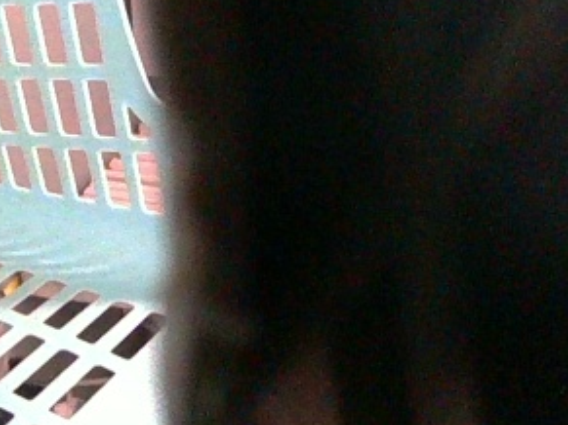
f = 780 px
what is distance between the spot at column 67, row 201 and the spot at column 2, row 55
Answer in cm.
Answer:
7.7 centimetres.
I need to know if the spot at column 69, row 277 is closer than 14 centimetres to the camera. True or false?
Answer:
False.
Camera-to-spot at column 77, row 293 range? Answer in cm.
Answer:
30.4 centimetres.
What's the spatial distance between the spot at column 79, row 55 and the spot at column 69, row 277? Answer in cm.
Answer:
9.0 centimetres.
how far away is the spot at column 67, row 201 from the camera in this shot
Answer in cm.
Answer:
29.9 centimetres.
